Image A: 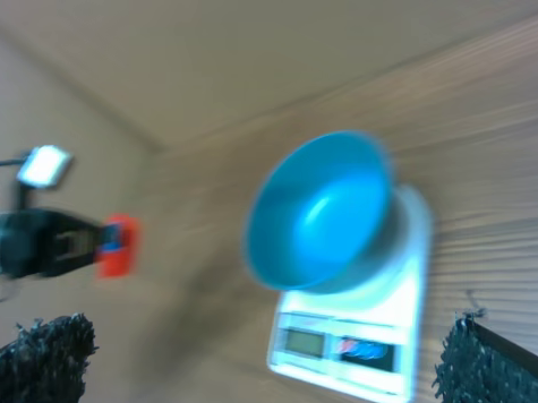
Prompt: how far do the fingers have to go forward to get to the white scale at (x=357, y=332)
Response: Approximately 190 mm.

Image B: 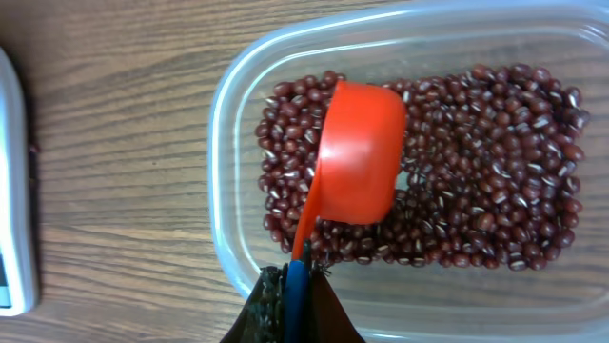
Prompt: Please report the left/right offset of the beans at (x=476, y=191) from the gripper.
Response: 81 mm right.

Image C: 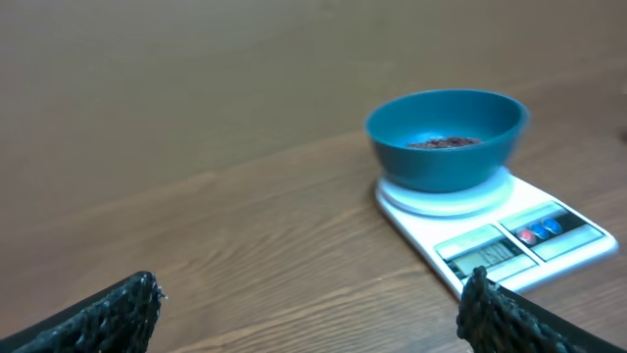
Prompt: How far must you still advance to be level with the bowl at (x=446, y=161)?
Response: Approximately 204 mm.

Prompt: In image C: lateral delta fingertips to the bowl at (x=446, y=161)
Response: 123 mm right.

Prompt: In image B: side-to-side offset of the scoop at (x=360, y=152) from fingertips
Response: 21 mm right.

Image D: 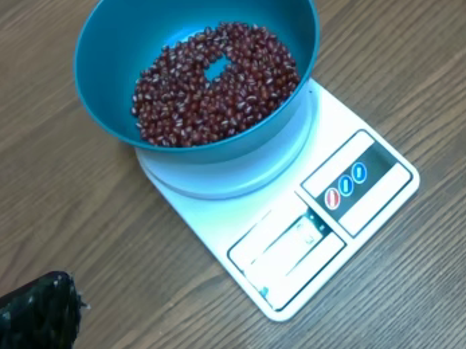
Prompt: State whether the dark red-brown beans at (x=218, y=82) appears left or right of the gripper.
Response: Left.

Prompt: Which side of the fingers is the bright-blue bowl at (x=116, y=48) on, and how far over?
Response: 133 mm left.

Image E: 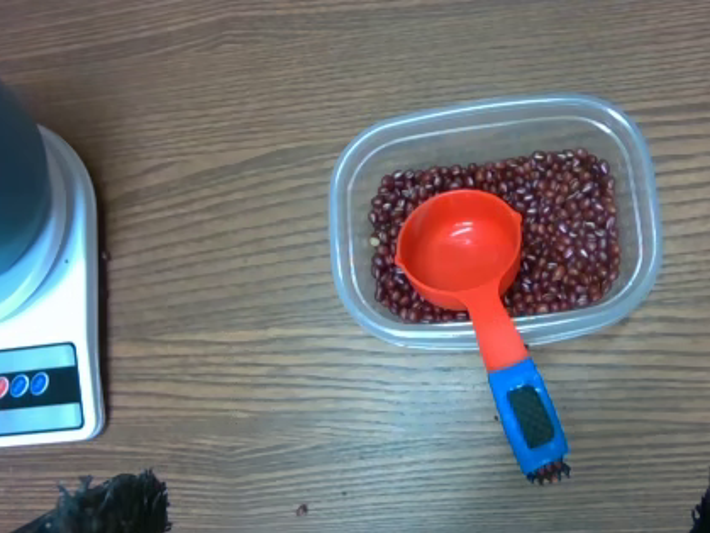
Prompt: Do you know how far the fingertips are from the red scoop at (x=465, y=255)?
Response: Approximately 215 mm.

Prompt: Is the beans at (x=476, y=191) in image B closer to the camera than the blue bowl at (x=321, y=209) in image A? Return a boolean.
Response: True

